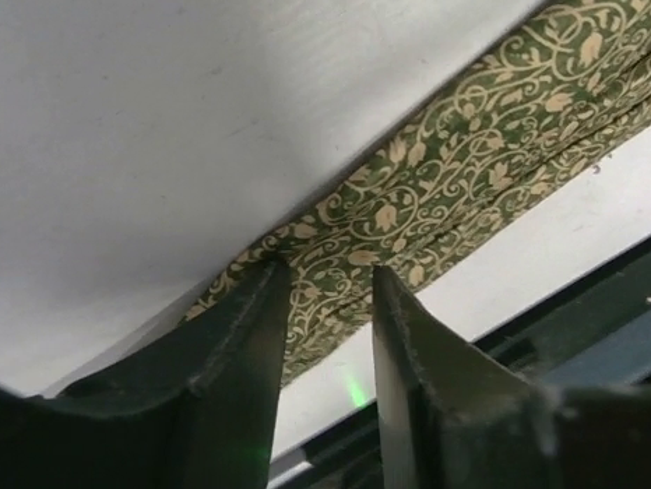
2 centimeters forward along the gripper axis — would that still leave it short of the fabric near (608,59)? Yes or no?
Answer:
yes
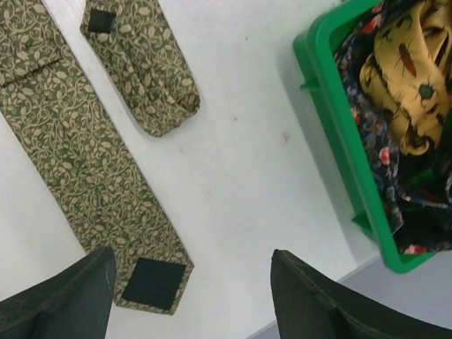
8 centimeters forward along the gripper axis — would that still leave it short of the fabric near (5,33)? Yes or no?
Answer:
yes
